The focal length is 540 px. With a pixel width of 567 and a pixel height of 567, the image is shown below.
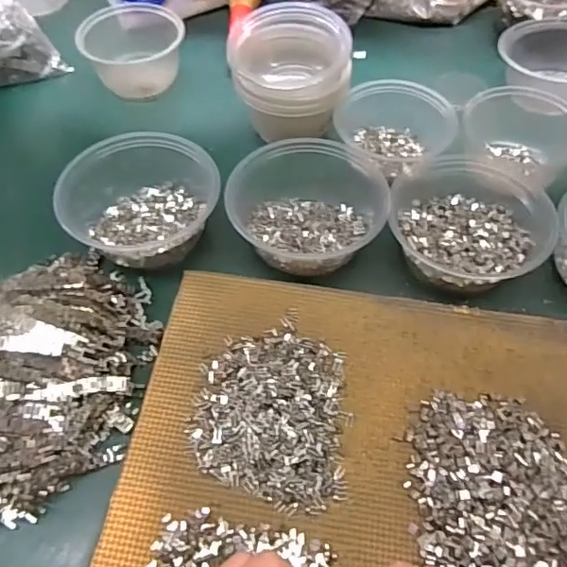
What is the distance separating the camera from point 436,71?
655 mm

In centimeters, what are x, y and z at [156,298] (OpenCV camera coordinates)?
(-10.8, 1.3, 46.1)

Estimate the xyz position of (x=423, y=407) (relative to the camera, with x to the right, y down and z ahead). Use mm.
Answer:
(104, 92, 401)

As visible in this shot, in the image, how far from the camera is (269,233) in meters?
0.468

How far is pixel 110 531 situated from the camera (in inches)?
13.91

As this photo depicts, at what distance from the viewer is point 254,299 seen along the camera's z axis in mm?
462

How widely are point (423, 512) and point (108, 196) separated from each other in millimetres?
374

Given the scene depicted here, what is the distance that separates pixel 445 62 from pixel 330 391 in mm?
465

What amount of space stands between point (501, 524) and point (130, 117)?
0.606 metres

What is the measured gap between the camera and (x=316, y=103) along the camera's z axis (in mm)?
528

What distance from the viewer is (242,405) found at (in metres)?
0.391

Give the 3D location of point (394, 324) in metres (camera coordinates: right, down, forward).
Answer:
(0.092, 0.034, 0.446)

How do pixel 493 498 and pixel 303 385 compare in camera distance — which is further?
pixel 303 385

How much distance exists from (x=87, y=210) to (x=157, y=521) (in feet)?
0.894

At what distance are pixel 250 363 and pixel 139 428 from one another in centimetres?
9.4

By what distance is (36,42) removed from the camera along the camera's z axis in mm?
622

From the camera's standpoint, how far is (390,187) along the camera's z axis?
46.0 cm

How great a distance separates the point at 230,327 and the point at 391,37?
46.6 cm

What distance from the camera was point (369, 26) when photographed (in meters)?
0.698

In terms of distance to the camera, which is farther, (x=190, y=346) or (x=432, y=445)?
(x=190, y=346)

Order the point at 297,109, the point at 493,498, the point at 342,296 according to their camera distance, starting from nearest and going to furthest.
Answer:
the point at 493,498 → the point at 342,296 → the point at 297,109

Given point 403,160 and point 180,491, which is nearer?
point 180,491

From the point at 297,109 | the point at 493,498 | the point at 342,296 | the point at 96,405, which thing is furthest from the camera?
the point at 297,109
